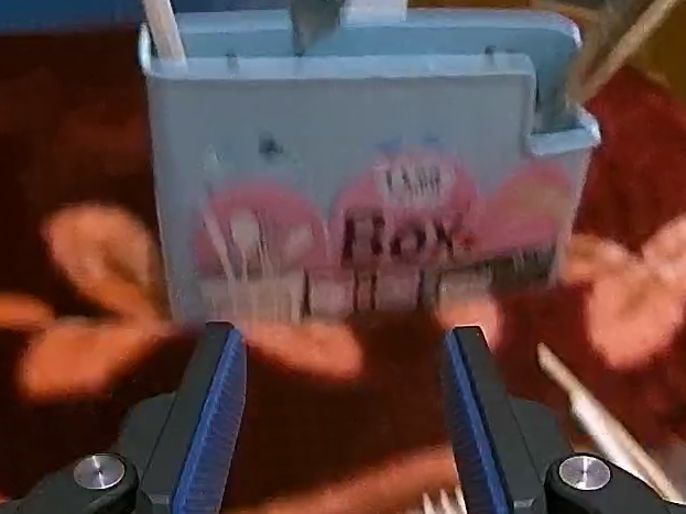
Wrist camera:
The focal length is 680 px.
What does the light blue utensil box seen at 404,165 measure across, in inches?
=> Approximately 5.0 inches
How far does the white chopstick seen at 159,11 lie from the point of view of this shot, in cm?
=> Approximately 26.0 centimeters
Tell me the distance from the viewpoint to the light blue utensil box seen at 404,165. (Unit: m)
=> Approximately 0.255 meters
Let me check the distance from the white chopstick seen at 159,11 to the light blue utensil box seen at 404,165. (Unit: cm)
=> Approximately 11.5 centimeters
